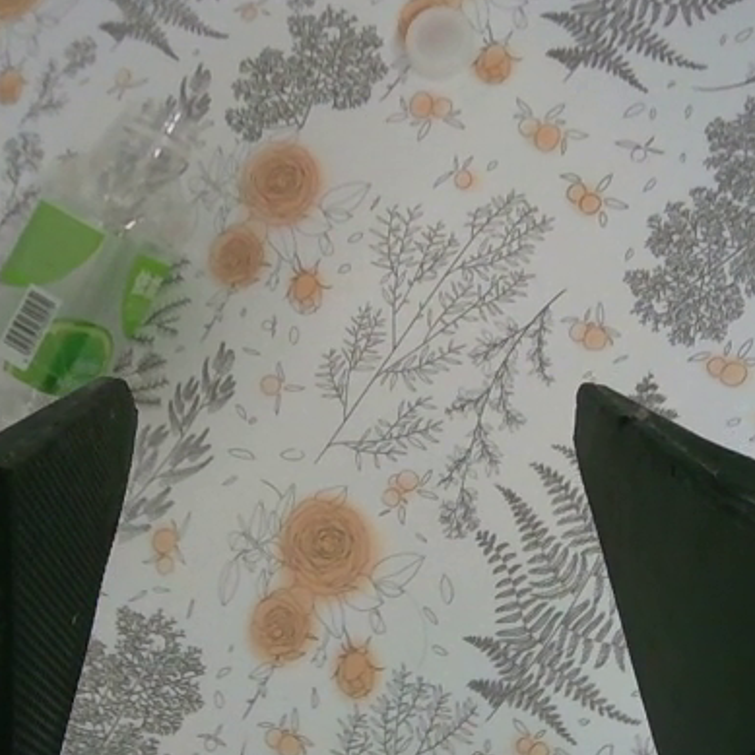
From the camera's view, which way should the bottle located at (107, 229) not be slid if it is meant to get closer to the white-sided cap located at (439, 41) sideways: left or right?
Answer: left
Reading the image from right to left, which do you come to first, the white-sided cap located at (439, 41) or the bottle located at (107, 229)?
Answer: the white-sided cap
